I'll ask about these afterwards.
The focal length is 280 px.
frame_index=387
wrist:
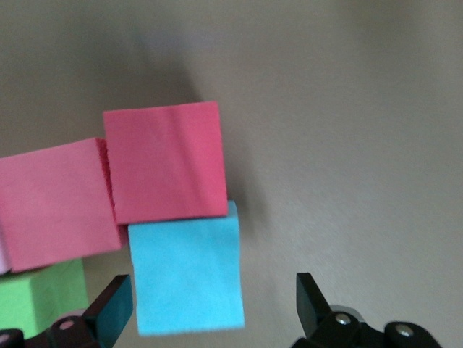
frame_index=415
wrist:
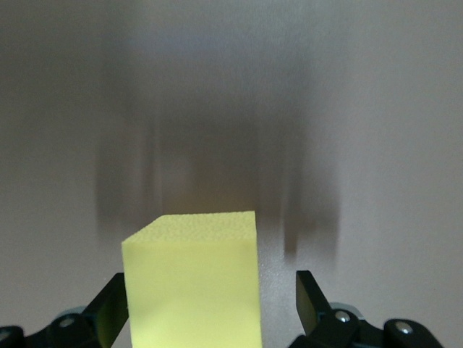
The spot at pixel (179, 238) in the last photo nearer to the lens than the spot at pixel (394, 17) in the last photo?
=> yes
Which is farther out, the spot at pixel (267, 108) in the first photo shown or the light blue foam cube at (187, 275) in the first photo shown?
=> the spot at pixel (267, 108) in the first photo shown
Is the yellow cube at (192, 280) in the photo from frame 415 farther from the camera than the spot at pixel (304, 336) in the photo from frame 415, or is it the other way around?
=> the yellow cube at (192, 280) in the photo from frame 415
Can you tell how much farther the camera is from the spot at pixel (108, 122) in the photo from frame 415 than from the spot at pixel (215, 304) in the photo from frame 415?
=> 5.9cm
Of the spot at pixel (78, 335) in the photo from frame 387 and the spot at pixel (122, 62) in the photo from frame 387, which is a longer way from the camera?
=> the spot at pixel (122, 62) in the photo from frame 387
